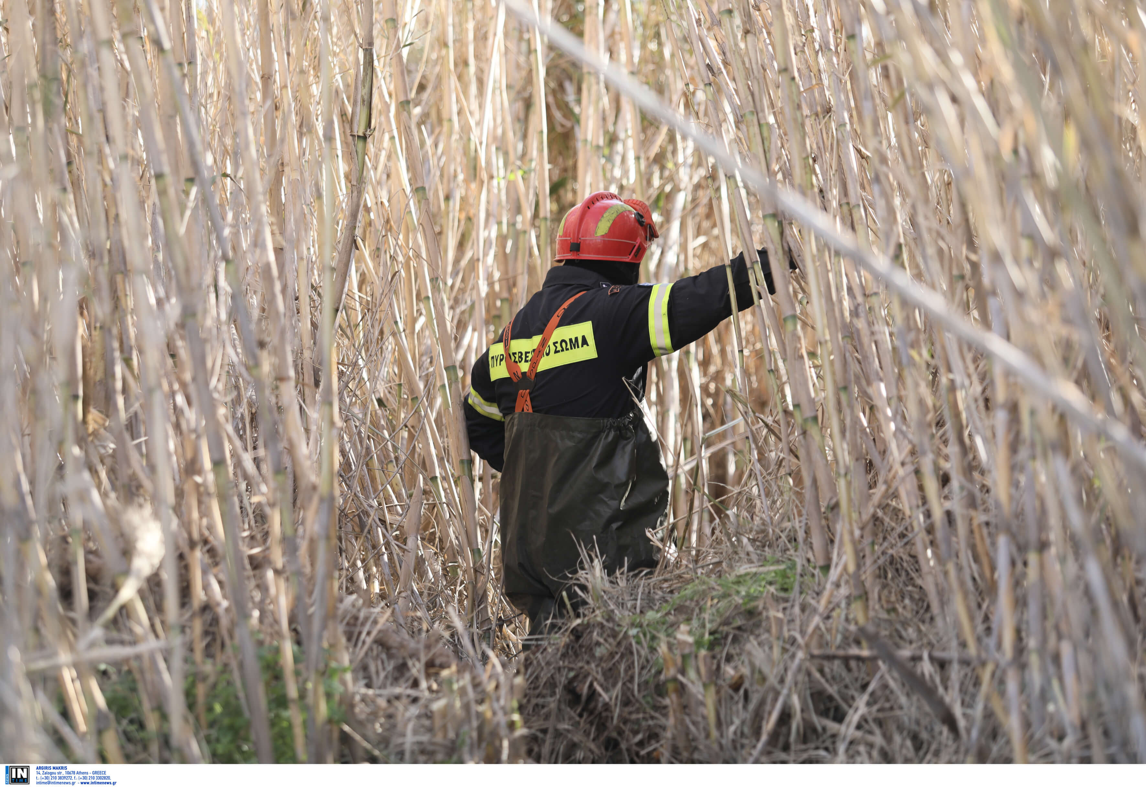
The width of the firefighter is 0.51 m.
The breadth of the waterproof trousers is about 0.50 m.
Regardless of how they appear in the image, the bigger of the red helmet and the firefighter's black jacket is the firefighter's black jacket.
In the real scene, the waterproof trousers seen at (574, 504) and the firefighter seen at (584, 401) are separated by 0.30 m, point to point.
